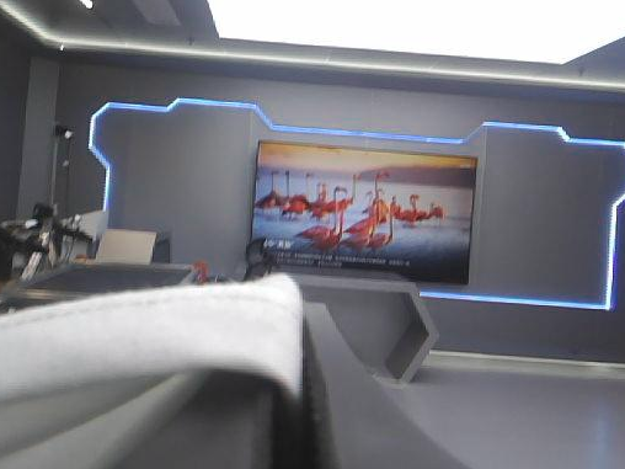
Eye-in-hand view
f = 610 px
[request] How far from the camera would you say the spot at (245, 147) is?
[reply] About 12.7 ft.
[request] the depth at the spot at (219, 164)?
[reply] About 12.7 ft.
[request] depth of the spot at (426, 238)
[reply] About 12.3 ft.
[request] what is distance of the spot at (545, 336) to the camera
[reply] About 12.3 ft.
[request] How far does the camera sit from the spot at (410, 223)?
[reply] About 12.3 ft.
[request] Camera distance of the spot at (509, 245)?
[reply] About 12.4 ft.
